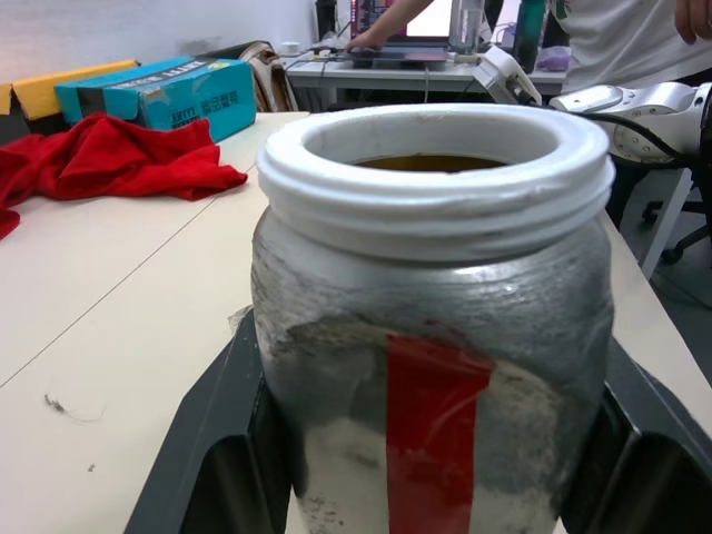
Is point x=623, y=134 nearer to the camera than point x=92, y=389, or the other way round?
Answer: point x=92, y=389
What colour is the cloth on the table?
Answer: Red
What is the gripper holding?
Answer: It is holding an open, silver-grey jar with a white threaded neck.
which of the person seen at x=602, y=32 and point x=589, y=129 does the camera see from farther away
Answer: the person seen at x=602, y=32
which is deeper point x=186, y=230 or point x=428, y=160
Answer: point x=186, y=230
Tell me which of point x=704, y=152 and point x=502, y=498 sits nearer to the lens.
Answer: point x=502, y=498
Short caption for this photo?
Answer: Gripper and jar at a workshop table
